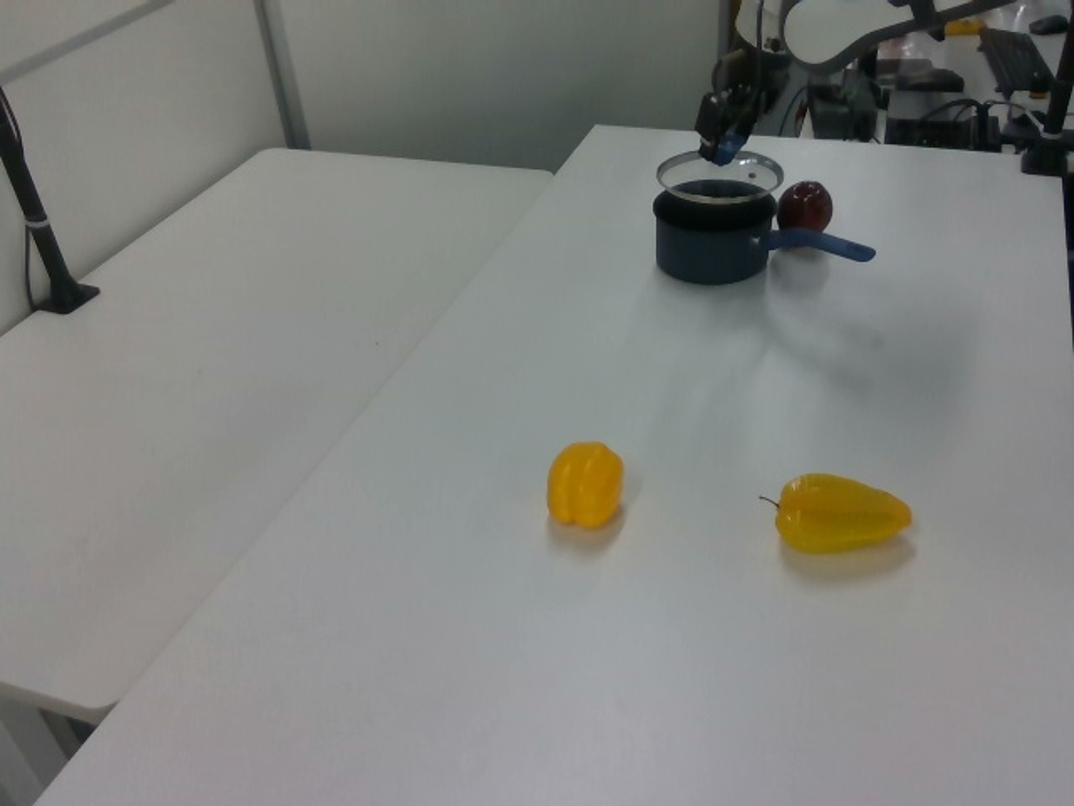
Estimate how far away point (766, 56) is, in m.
1.22
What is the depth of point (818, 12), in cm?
103.4
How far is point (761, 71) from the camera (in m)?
1.23
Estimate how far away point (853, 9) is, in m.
1.02
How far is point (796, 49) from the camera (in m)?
1.07
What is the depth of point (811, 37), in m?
1.05
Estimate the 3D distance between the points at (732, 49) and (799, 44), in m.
0.19
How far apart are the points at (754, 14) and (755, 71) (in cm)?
7.2
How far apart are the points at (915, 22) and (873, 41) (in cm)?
4.5
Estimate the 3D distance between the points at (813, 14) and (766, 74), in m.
0.19
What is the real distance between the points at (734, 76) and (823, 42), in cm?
21.1
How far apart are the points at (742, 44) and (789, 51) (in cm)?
15.3
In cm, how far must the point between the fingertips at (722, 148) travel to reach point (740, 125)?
3.9
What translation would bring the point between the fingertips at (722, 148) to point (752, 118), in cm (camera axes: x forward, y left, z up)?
-2.3, -3.5, 3.4
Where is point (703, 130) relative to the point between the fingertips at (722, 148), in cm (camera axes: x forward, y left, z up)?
-7.0, 3.6, 0.6
